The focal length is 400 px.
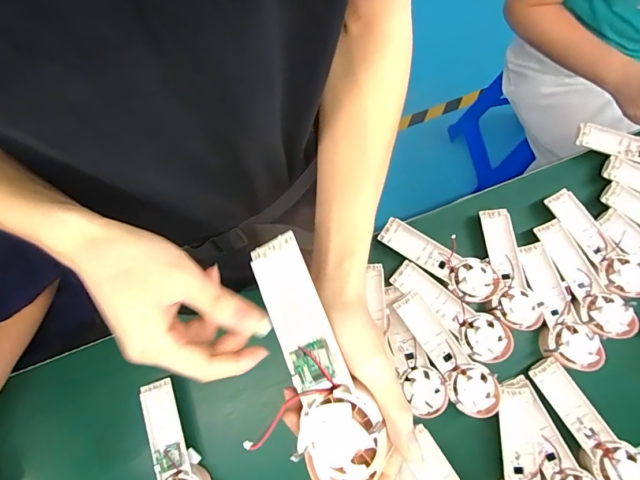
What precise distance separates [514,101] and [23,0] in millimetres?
1006

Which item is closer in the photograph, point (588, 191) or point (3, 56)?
point (3, 56)

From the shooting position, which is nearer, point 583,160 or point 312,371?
point 312,371

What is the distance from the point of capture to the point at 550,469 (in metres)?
0.516

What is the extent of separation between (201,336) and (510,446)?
0.448 meters

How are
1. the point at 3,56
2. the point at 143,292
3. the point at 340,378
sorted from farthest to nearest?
the point at 340,378 → the point at 143,292 → the point at 3,56

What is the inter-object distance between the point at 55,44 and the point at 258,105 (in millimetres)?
112

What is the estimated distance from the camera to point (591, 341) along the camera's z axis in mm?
537

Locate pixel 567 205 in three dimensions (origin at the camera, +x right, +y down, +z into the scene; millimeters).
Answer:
(375, -52, 611)

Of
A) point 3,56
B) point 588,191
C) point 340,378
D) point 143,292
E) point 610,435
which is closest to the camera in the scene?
point 3,56

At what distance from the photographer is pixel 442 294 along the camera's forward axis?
576mm

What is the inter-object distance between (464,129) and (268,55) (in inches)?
52.69

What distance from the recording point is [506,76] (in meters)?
0.959

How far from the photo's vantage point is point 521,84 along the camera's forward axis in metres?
0.924

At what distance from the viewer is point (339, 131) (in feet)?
1.074

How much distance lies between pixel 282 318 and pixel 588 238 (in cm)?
52.8

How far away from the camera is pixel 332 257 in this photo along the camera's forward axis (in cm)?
31.2

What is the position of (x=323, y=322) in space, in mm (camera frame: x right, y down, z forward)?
(2, 58, 284)

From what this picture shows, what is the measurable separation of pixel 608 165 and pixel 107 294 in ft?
2.349

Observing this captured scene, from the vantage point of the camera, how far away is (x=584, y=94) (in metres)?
0.783

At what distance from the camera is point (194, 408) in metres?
0.589

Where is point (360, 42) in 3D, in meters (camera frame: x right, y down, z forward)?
(0.032, -0.156, 0.309)

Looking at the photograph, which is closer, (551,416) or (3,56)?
(3,56)
